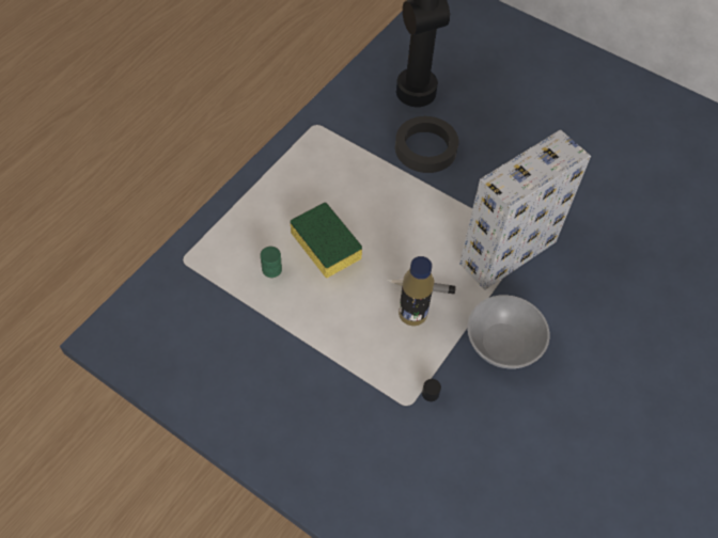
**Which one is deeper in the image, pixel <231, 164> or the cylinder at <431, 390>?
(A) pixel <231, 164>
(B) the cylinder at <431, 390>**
(A)

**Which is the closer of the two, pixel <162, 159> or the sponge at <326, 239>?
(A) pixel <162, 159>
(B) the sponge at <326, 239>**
(B)

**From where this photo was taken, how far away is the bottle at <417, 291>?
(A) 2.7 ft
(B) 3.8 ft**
(B)

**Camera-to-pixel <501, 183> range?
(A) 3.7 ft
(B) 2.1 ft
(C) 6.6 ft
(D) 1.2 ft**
(A)

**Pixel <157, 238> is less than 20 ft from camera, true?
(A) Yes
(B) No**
(A)

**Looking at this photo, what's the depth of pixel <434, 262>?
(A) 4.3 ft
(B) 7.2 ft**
(A)

